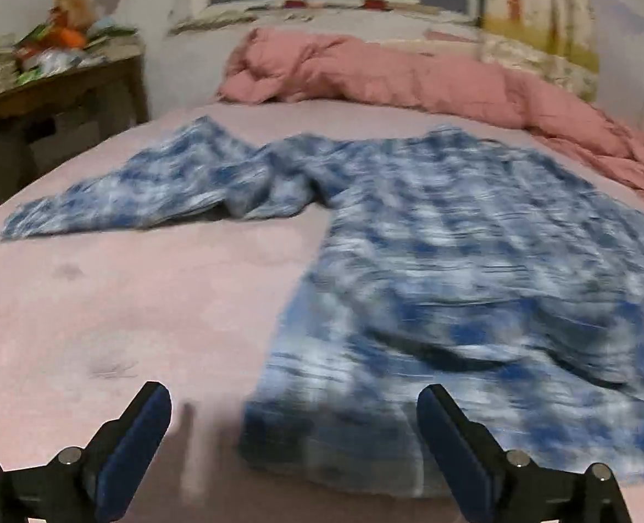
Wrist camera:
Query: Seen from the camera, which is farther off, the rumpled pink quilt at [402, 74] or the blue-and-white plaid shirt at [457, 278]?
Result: The rumpled pink quilt.
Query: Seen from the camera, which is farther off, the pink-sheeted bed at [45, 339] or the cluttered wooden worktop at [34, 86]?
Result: The cluttered wooden worktop.
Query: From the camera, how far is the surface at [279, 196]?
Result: 30 cm.
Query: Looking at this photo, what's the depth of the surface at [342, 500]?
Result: 10 cm.
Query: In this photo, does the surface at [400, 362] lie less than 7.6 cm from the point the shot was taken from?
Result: Nope.
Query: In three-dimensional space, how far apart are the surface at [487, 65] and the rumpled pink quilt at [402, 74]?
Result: 33 cm.
